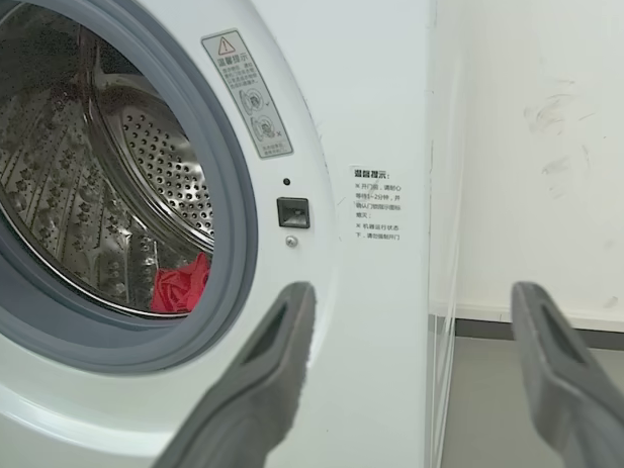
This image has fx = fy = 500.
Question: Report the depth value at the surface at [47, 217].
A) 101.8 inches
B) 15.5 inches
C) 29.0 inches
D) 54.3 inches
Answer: C) 29.0 inches

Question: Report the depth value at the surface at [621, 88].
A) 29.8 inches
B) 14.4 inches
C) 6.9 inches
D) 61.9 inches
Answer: A) 29.8 inches

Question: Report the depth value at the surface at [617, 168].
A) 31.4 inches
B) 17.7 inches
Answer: A) 31.4 inches

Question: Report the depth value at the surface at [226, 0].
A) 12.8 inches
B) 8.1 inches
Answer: A) 12.8 inches

